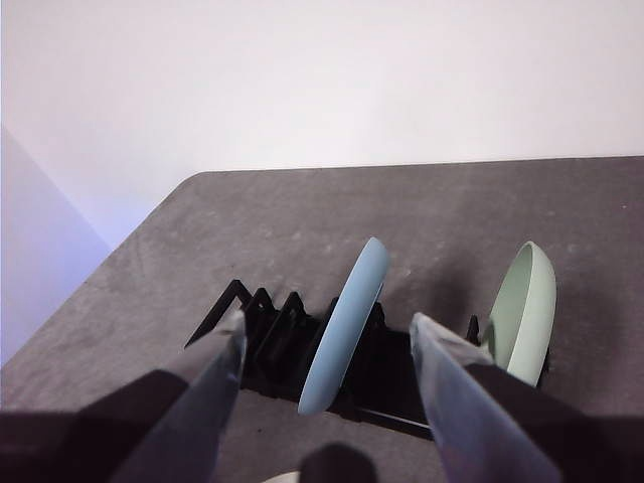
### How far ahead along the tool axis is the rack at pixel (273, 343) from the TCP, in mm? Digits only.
354

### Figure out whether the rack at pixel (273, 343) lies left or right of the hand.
left

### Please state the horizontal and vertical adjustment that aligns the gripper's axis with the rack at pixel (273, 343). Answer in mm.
68 left; 245 down

